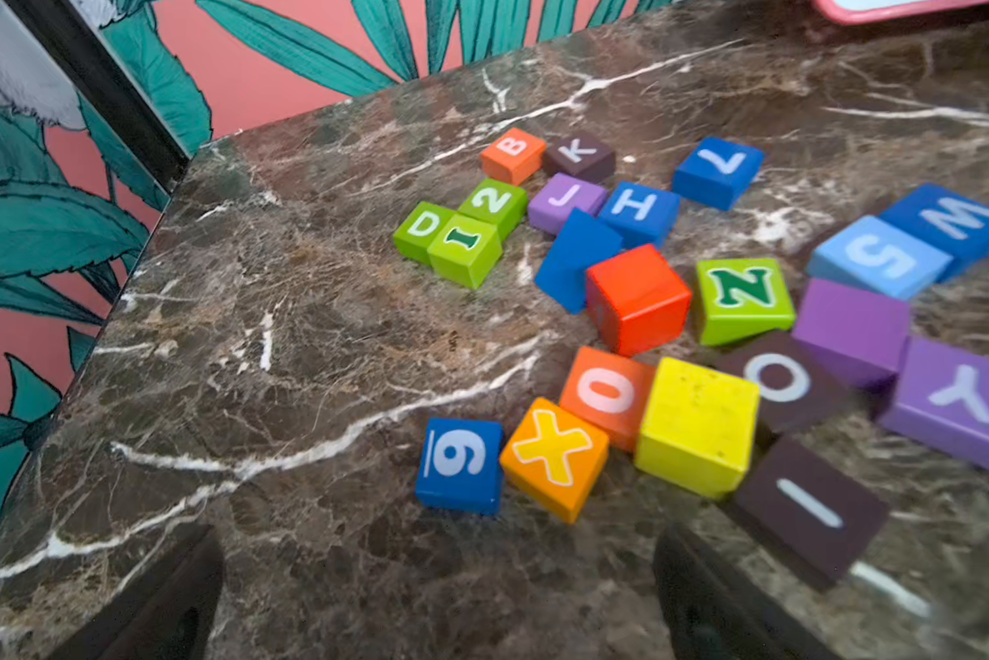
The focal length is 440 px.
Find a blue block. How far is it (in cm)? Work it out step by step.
Position in the image: (717, 173)
Edge pixels: (706, 204), (727, 142)
Apparent span = sqrt((727 - 706)^2 + (204 - 142)^2) = 65 px
Real span ≈ 3.3 cm
Distance = focal length * real span / apparent span = 440 * 3.3 / 65 = 22.3 cm
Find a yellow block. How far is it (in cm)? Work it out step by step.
Position in the image: (695, 439)
Edge pixels: (682, 487), (716, 371)
Apparent span = sqrt((716 - 682)^2 + (487 - 371)^2) = 121 px
Real span ≈ 3.8 cm
Distance = focal length * real span / apparent span = 440 * 3.8 / 121 = 13.8 cm
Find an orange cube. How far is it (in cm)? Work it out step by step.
Position in the image: (638, 294)
Edge pixels: (619, 255), (659, 345)
Apparent span = sqrt((659 - 619)^2 + (345 - 255)^2) = 98 px
Real span ≈ 3.8 cm
Distance = focal length * real span / apparent span = 440 * 3.8 / 98 = 17.1 cm
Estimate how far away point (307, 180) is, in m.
0.34
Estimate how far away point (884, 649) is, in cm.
12.1
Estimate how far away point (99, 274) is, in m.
0.39
